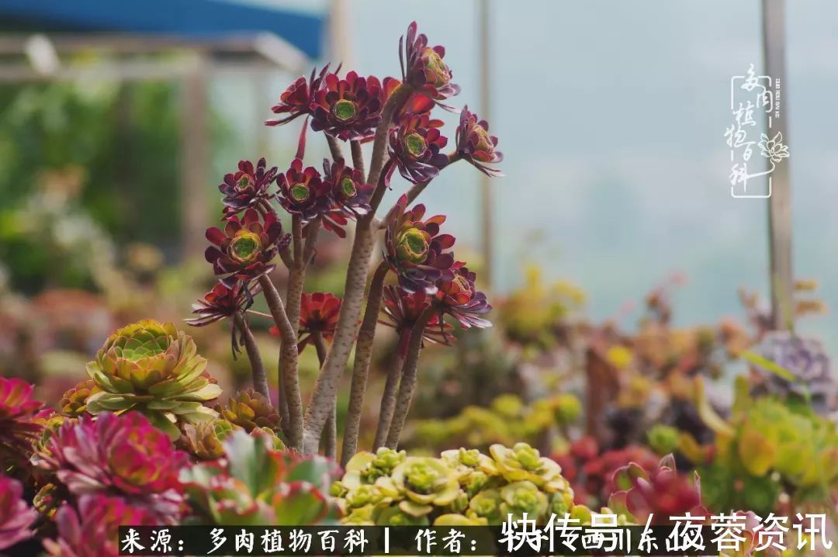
Can I get the width of the green succulent rosette located at (152, 376)?
Answer:
0.11 metres.
need width of the thick plant stem located at (352, 290)
Answer:
0.02 metres.
What is the longest dimension of the thick plant stem located at (352, 290)?
Answer:
0.37 metres.
Which sits further from the lens, the aeonium rosette located at (116, 462) or the thick plant stem located at (352, 290)?
Answer:
The thick plant stem.
Figure out the length of the aeonium rosette located at (116, 462).
Answer:
0.11 metres.
Guess the length of the dark red succulent rosette located at (417, 248).
Answer:
0.09 metres.
